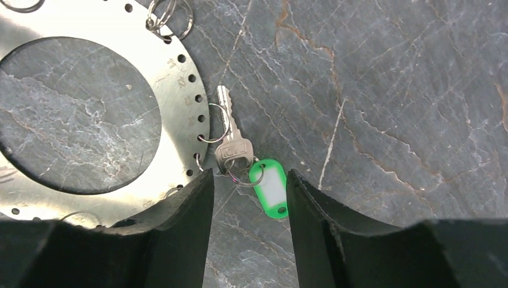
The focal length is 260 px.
How far away from the fingertips is the key at (235,150)?
(a) 1.4 in (b) 0.8 in
=> (b) 0.8 in
